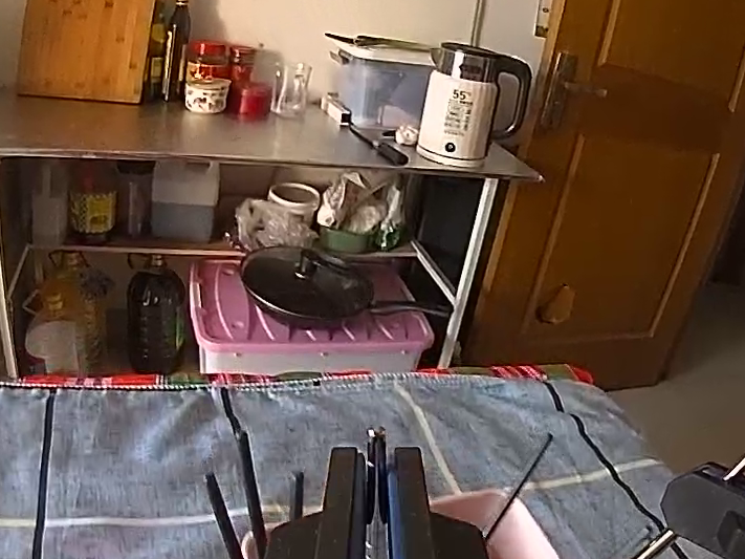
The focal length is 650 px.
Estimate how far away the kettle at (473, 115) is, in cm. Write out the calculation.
Physical size ≈ 24.3 cm
Endpoints: (464, 166), (487, 49)
Size in pixels = √((487 - 464)² + (166 - 49)²) = 119 px
Depth = focal length × physical size / size in pixels = 650 × 24.3 / 119 = 132.7 cm
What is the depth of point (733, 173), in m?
1.70
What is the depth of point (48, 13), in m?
1.23
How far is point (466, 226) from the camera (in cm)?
147.4
